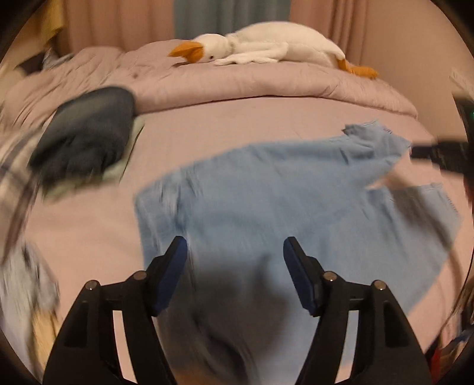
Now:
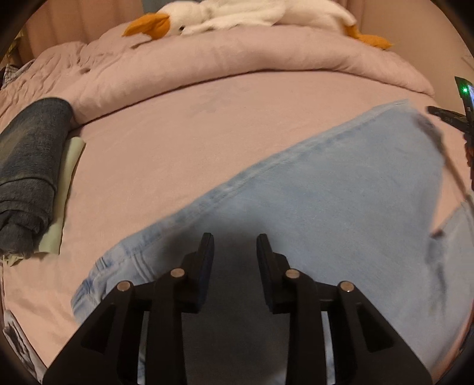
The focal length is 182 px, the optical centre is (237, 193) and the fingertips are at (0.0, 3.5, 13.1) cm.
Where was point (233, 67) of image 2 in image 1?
[248, 92]
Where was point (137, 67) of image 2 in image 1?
[186, 82]
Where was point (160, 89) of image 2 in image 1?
[200, 100]
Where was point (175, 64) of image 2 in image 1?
[211, 85]
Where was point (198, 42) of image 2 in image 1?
[226, 72]
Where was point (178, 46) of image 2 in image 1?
[213, 73]
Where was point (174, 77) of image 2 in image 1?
[210, 94]
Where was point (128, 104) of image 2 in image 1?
[176, 106]
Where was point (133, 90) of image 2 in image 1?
[182, 97]
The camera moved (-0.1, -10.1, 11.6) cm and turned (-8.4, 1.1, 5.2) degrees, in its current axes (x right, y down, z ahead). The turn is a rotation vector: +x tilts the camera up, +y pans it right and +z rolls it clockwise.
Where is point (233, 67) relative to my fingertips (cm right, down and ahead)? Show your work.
In image 1: (248, 92)
Lens distortion: too large to triangulate
Estimated depth ≈ 22.2 cm
Right of the camera ≈ -0.5 cm
Down from the camera ≈ -18.6 cm
Offset = (right, down, depth) − fingertips = (-0.5, -18.6, 22.2) − (0.0, 3.5, 13.1) = (-0.5, -22.1, 9.1) cm
Between the fingers? no
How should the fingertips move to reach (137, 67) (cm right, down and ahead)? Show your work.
In image 1: (186, 82)
Lens distortion: too large to triangulate
Estimated depth ≈ 17.9 cm
Right of the camera ≈ -13.9 cm
Down from the camera ≈ -17.6 cm
Offset = (right, down, depth) − fingertips = (-13.9, -17.6, 17.9) − (0.0, 3.5, 13.1) = (-13.9, -21.1, 4.8) cm
Between the fingers? no
